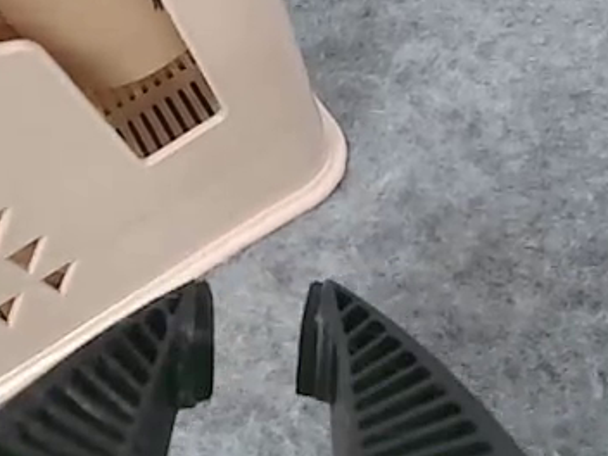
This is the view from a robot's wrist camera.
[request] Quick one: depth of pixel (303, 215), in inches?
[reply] 8.8 in
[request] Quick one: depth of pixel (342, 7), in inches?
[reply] 9.8 in
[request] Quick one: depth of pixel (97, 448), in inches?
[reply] 3.6 in
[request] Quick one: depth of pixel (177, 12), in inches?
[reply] 5.7 in
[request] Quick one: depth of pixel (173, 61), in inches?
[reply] 6.7 in
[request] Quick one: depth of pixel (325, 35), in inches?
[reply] 9.7 in
